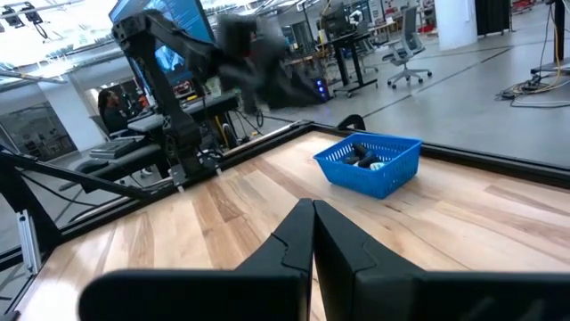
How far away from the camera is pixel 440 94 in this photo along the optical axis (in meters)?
3.385

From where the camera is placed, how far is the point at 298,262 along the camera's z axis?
0.202 feet

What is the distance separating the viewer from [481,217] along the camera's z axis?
13.64 inches

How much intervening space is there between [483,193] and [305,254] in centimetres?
41.0

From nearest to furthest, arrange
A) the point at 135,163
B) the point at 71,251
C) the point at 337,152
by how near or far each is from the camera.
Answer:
the point at 337,152 → the point at 71,251 → the point at 135,163

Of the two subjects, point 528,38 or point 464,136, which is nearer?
point 464,136

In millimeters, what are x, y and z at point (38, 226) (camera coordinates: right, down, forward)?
(-547, 143, 634)

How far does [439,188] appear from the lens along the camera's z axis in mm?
422

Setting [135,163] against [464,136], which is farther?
[464,136]

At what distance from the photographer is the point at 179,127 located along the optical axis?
0.721m

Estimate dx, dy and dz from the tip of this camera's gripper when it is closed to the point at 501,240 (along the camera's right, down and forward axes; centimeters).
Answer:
(22.1, 6.5, 19.7)

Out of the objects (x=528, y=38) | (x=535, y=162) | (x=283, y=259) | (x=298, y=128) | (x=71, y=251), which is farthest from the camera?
(x=528, y=38)

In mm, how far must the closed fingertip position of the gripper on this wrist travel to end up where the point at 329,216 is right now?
22

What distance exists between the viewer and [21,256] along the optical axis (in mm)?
631

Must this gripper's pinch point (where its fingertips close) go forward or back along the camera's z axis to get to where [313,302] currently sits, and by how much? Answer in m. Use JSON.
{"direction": "forward", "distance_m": 0.197}

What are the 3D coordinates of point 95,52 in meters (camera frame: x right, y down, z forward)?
(-2.787, -1.613, 4.205)

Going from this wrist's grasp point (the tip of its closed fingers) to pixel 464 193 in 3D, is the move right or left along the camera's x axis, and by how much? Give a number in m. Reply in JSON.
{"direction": "right", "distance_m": 0.235}

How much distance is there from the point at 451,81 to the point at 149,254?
162.50 inches

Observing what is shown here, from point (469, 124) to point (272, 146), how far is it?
90.13 inches

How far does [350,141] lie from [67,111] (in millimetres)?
4955

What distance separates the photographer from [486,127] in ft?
7.682

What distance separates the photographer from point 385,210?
413 mm

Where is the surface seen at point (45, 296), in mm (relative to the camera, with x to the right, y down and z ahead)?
(-397, 222, 475)

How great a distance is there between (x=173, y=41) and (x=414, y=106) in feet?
10.502

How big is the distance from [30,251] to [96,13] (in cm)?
476.1

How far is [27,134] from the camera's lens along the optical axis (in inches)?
159.23

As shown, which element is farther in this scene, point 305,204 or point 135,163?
point 135,163
